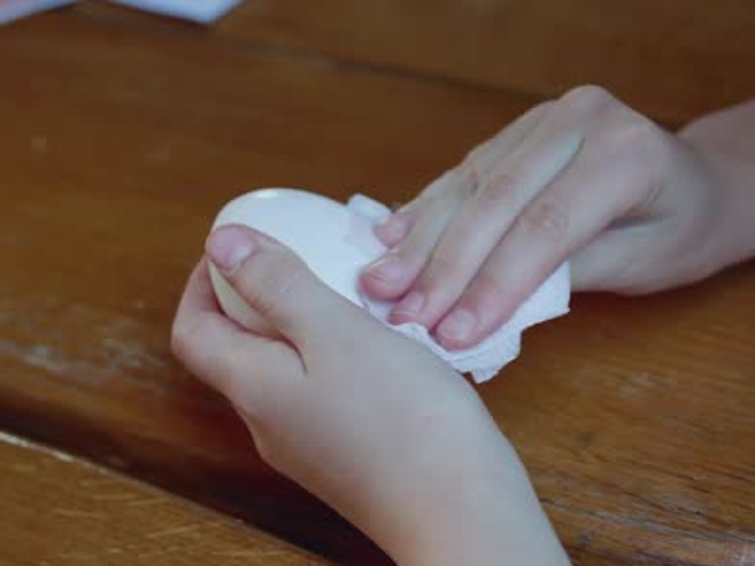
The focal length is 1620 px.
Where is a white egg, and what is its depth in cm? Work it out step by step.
Pixel: (303, 235)
Edges: (208, 266), (372, 231)
Size in pixels = √((372 - 208)² + (266 - 231)²) = 168 px
True size ≈ 4.9 cm
Distance = focal length · true size / size in pixels = 1620 · 4.9 / 168 = 47.3 cm
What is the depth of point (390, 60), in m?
0.62
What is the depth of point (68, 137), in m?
0.58
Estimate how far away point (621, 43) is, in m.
0.62
